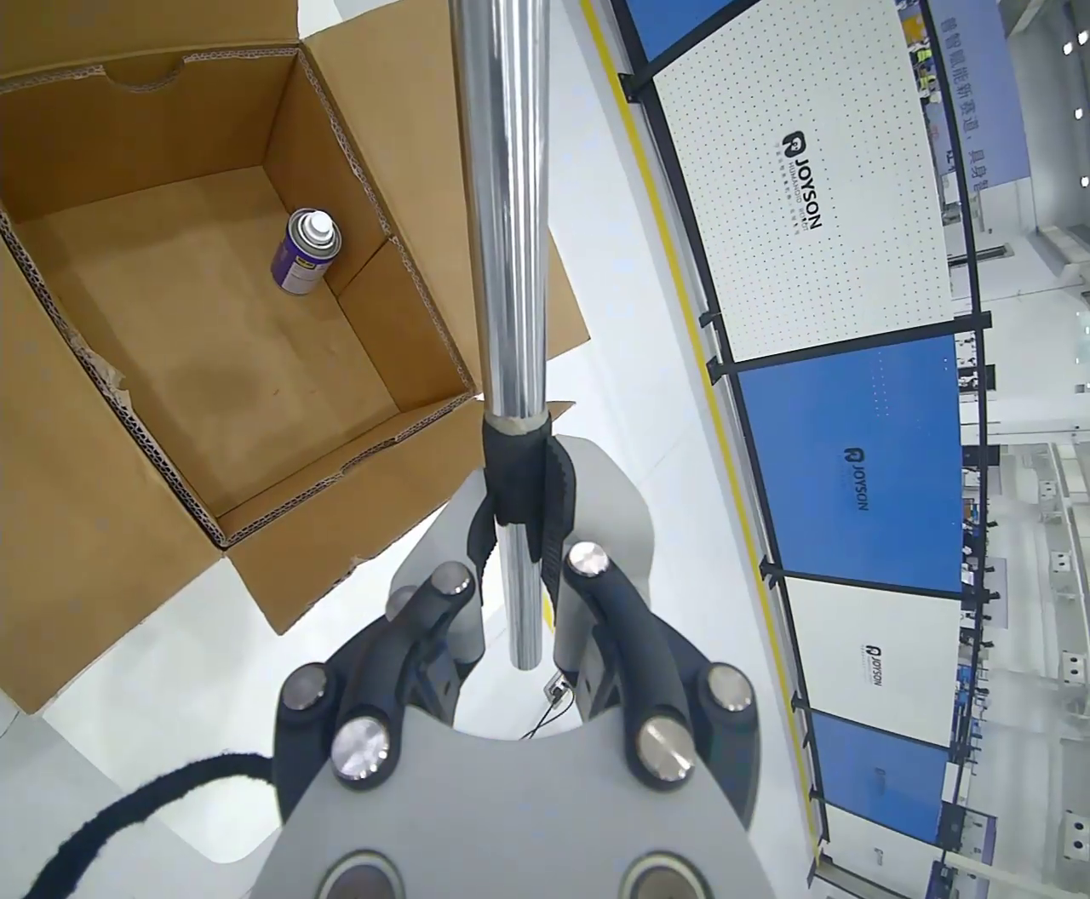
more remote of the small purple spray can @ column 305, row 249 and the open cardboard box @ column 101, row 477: the small purple spray can
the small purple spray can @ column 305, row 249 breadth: 5 centimetres
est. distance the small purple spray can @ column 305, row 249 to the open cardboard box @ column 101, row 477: 23 centimetres
